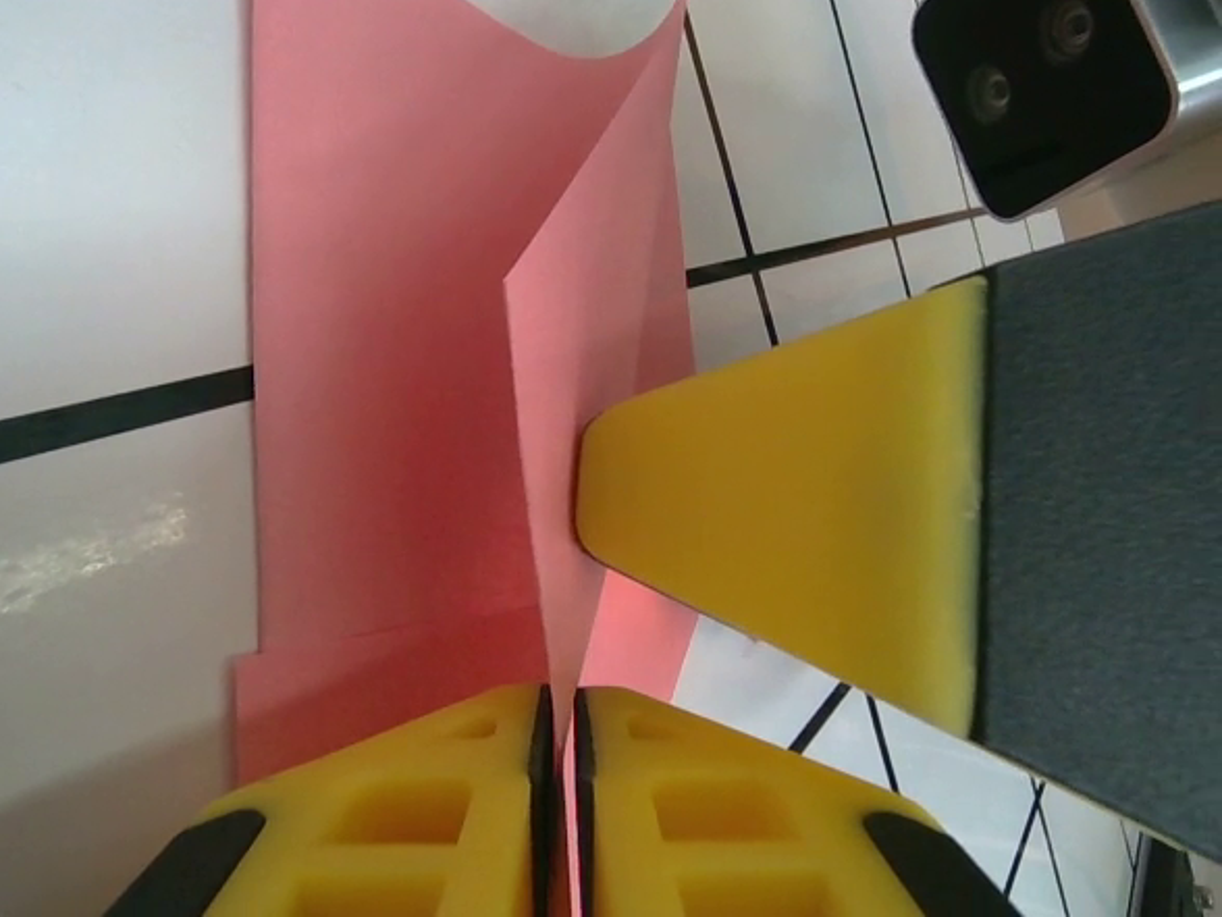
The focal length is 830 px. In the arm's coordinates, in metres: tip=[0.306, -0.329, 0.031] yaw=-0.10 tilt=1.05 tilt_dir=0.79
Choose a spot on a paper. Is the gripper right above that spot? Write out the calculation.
Paper: pixel (466, 236)
Spot straight below the gripper: (565, 722)
Error right in the picture ≈ 0.000 m
Error up in the picture ≈ 0.069 m
Picture right, in the arm's axes = (cos(yaw), sin(yaw)) = (cos(-0.10), sin(-0.10)) = (0.995, -0.100)
Picture up, in the arm's axes = (-sin(yaw), cos(yaw)) = (0.100, 0.995)
Move = error right · picture right + error up · picture up = 0.000 · (0.995, -0.100) + 0.069 · (0.100, 0.995) = (0.007, 0.069) m
New position = tip + move = (0.306, -0.329) + (0.007, 0.069) = (0.313, -0.260) m
Distance to move = √(0.007² + 0.069²) = 0.069 m
Lined up (within 0.02 m)? 0.069 ≥ 0.02, so no
